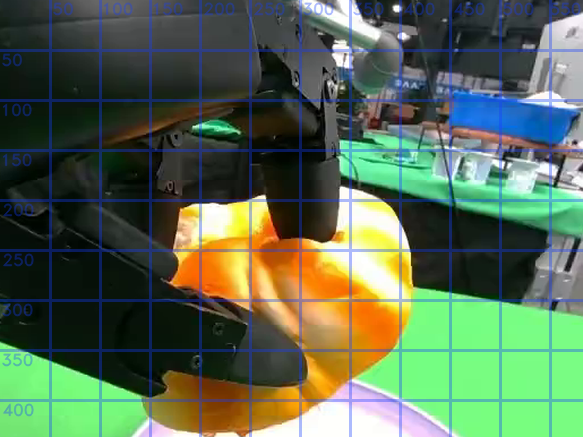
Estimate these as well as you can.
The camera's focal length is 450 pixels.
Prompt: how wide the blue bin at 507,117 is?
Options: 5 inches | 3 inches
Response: 3 inches

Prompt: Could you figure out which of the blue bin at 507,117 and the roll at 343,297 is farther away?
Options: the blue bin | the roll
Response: the blue bin

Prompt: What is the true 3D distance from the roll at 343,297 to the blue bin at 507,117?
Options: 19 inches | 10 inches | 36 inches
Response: 36 inches

